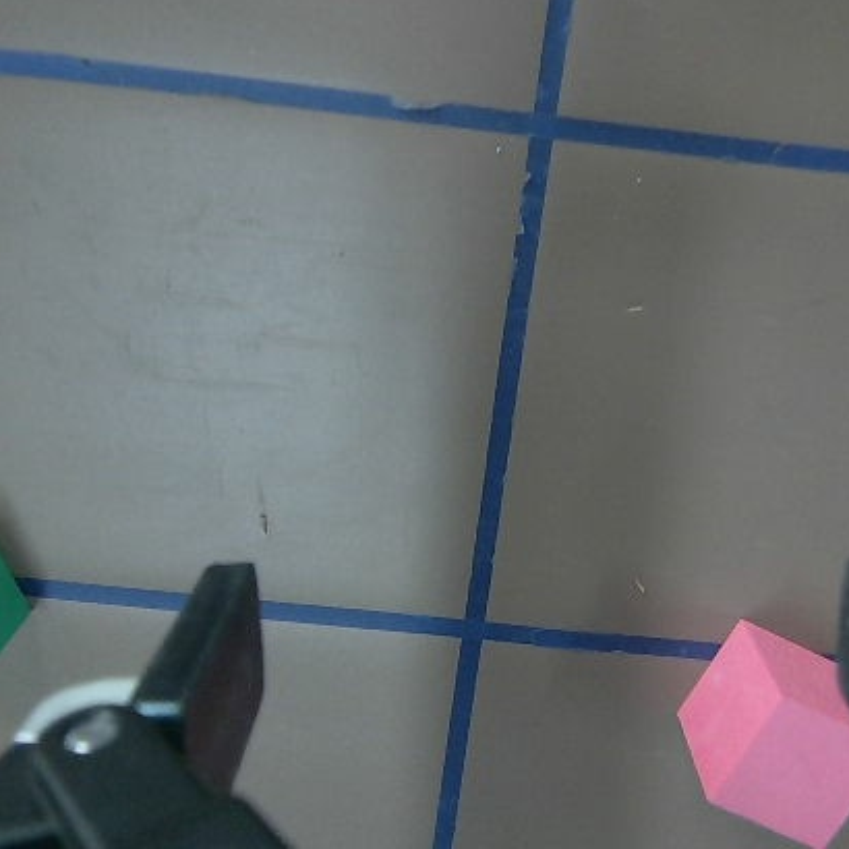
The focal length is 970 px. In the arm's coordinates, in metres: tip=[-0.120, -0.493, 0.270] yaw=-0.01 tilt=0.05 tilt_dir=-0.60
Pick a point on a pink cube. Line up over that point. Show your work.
Pink cube: pixel (785, 756)
Where the gripper would land: (494, 295)
Offset right in the image: about 0.117 m
Offset up in the image: about -0.189 m
Image right, in the arm's axes = (cos(yaw), sin(yaw)) = (cos(-0.01), sin(-0.01)) = (1.000, -0.010)
Image up, in the arm's axes = (-sin(yaw), cos(yaw)) = (0.010, 1.000)
Move = offset right * image right + offset up * image up = 0.117 * (1.000, -0.010) + (-0.189) * (0.010, 1.000) = (0.115, -0.190) m
New position = tip + move = (-0.120, -0.493) + (0.115, -0.190) = (-0.005, -0.683) m
Length of the move = sqrt(0.115^2 + (-0.190)^2) = 0.222 m
Already lined up (within 0.02 m)? 0.222 >= 0.02, so no
